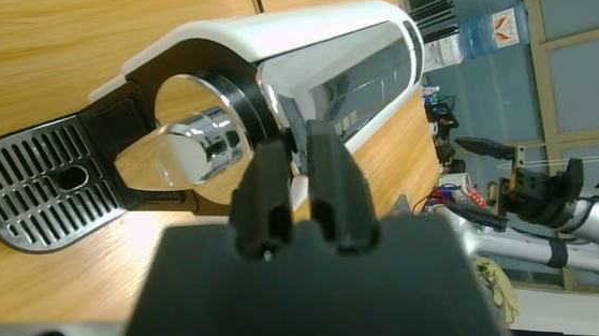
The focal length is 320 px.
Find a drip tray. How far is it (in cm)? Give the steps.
Position in the image: (43, 193)
Opposite edges: (13, 134), (70, 242)
Size in pixels = √((70 - 13)² + (242 - 134)²) = 122 px
True size ≈ 8.1 cm
Distance = focal length · true size / size in pixels = 320 · 8.1 / 122 = 21.2 cm
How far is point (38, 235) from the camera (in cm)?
21.1
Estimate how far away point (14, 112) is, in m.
0.226
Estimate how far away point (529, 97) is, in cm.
224.1
